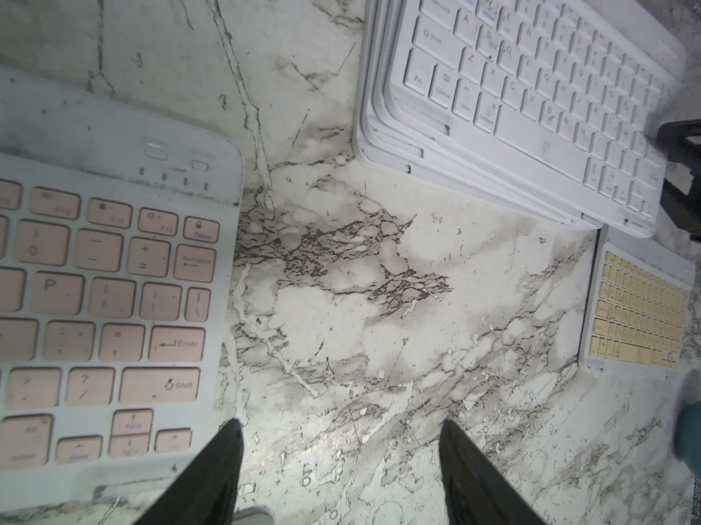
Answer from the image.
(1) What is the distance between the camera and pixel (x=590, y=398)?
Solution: Measured from the camera, pixel (x=590, y=398) is 12.5 inches away.
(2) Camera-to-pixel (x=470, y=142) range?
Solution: By my estimate, pixel (x=470, y=142) is 6.8 inches from the camera.
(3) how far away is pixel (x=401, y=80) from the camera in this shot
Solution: The distance between the lens and pixel (x=401, y=80) is 5.9 inches.
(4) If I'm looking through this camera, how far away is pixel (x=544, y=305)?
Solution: Pixel (x=544, y=305) appears at a camera distance of 10.5 inches.
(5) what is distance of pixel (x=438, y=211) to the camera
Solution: The distance from the camera to pixel (x=438, y=211) comes out to 7.8 inches.
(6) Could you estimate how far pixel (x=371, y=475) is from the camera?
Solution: In camera coordinates, pixel (x=371, y=475) has a depth of 7.2 inches.
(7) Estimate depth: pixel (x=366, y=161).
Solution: Pixel (x=366, y=161) sits 6.5 inches from the camera.
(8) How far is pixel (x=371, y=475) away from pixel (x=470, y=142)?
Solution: The direct distance between pixel (x=371, y=475) and pixel (x=470, y=142) works out to 7.8 inches.
